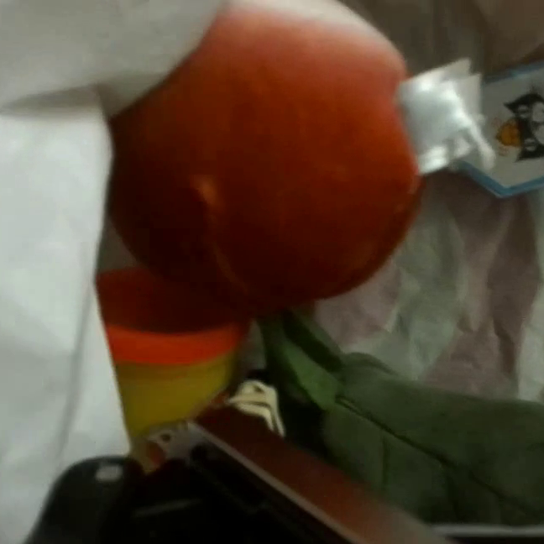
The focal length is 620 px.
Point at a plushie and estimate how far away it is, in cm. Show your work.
Position in the image: (266, 179)
Edge pixels: (163, 274), (393, 48)
Size in pixels = √((393 − 163)² + (274 − 48)²) = 322 px
Physical size ≈ 6.9 cm
Depth = focal length × physical size ÷ size in pixels = 620 × 6.9 ÷ 322 = 13.3 cm
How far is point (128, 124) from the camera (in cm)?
12.4
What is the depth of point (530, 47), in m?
0.172
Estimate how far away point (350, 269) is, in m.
0.135
